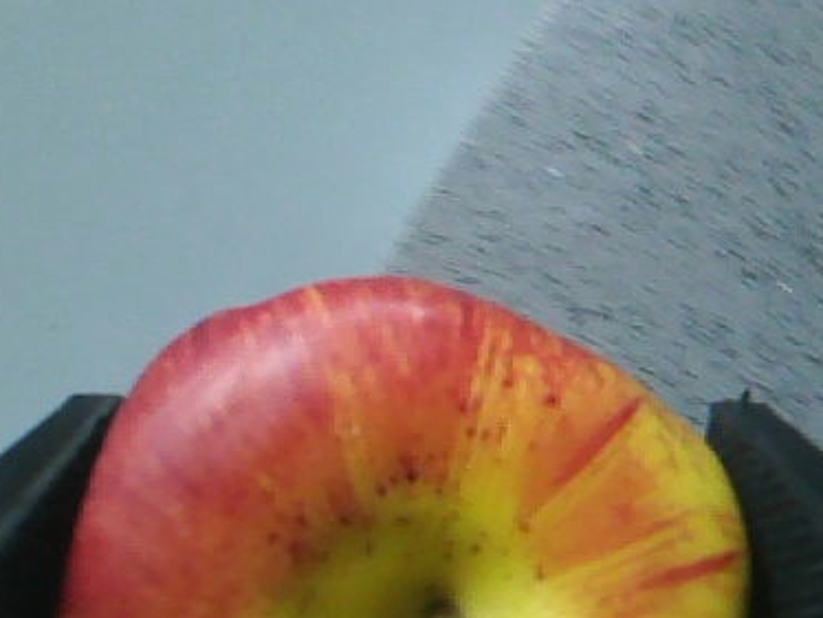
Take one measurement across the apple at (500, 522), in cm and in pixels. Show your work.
Physical span ≈ 5.8 cm
Edges: (78, 522), (740, 522)
Apparent span = 740 − 78 = 662 px
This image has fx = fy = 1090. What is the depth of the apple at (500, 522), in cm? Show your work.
Distance from the camera = focal length × physical span / apparent span = 1090 × 5.8 / 662 = 9.5 cm
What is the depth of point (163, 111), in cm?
148.8
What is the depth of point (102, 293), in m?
1.327
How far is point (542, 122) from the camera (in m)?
0.370
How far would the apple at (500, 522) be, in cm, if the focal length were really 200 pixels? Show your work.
Distance from the camera = focal length × physical span / apparent span = 200 × 5.8 / 662 = 1.8 cm
